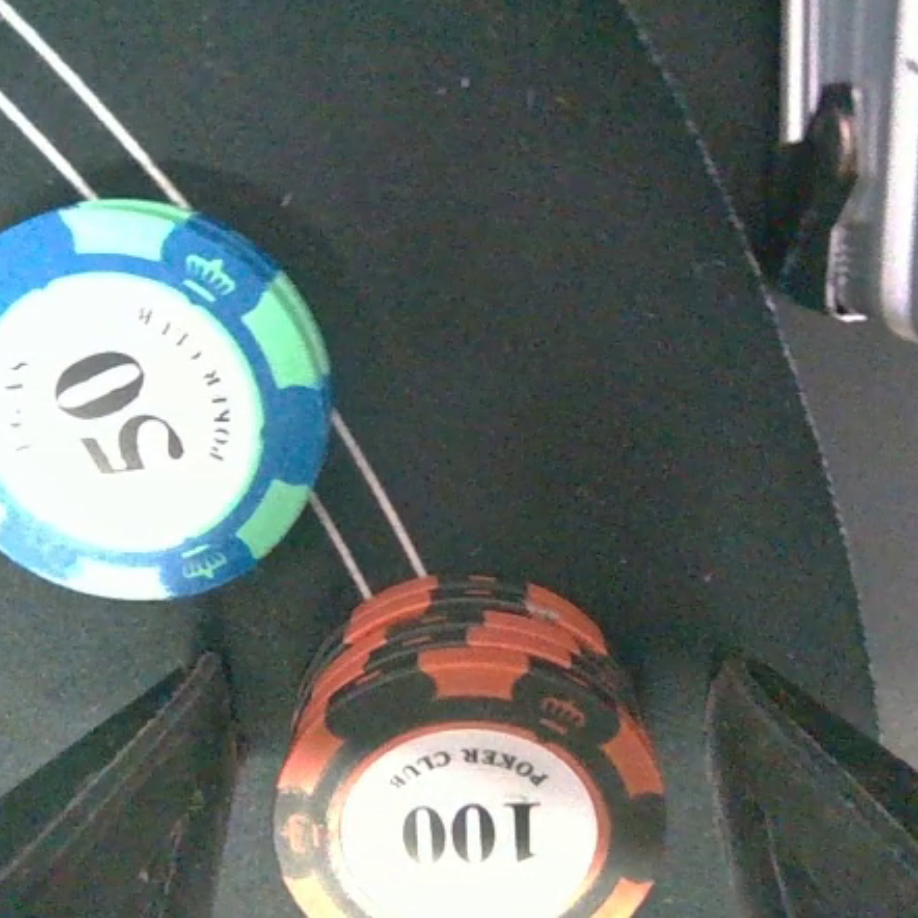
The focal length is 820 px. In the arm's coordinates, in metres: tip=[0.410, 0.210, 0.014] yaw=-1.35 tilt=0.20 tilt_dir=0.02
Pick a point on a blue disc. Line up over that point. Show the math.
Blue disc: pixel (125, 366)
Going straight down, the gripper lands at: (470, 705)
Error right in the image: about -0.034 m
Error up in the image: about 0.042 m
Image right, in the arm's axes = (cos(yaw), sin(yaw)) = (cos(-1.35), sin(-1.35)) = (0.219, -0.976)
Image up, in the arm's axes = (-sin(yaw), cos(yaw)) = (0.976, 0.219)
Move = error right * image right + error up * image up = -0.034 * (0.219, -0.976) + 0.042 * (0.976, 0.219) = (0.034, 0.042) m
New position = tip + move = (0.410, 0.210) + (0.034, 0.042) = (0.444, 0.252) m
Length of the move = sqrt(0.034^2 + 0.042^2) = 0.054 m
Lined up to begin with (within 0.02 m)? 0.054 >= 0.02, so no
